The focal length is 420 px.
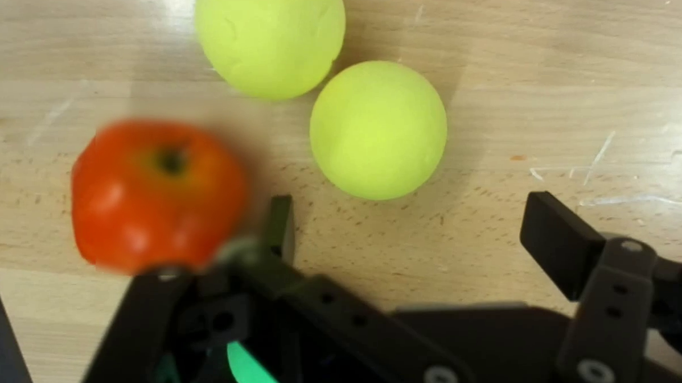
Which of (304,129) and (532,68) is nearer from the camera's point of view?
(532,68)

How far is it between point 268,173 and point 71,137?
126 mm

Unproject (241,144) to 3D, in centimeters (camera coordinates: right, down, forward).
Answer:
(-5.5, -2.6, 23.1)

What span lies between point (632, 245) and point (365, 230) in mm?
137

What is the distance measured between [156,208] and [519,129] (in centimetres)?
16.7

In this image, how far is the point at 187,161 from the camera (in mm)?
189

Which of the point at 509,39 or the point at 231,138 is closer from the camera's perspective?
the point at 509,39

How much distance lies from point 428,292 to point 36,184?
0.255m

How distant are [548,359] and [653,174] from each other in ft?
0.528

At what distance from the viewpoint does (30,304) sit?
30.7 cm

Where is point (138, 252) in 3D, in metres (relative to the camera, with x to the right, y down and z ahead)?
(-0.084, 0.026, 0.176)

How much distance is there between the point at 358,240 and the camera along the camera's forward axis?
0.765ft

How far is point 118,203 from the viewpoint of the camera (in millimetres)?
173

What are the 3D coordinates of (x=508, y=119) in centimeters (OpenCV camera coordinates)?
(8.0, -3.4, 19.8)

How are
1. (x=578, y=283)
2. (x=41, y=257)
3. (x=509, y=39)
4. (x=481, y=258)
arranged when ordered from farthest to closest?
(x=41, y=257) > (x=481, y=258) > (x=509, y=39) > (x=578, y=283)

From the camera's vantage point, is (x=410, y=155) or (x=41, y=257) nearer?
(x=410, y=155)

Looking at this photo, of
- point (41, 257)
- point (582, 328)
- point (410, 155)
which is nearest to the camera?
point (582, 328)

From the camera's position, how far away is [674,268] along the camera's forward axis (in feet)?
0.350

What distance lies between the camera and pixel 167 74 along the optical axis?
0.754 ft

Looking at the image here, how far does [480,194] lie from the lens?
0.211 meters

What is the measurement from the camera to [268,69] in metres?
0.162

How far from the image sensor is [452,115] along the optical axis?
20.3 cm

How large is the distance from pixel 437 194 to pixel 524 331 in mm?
136
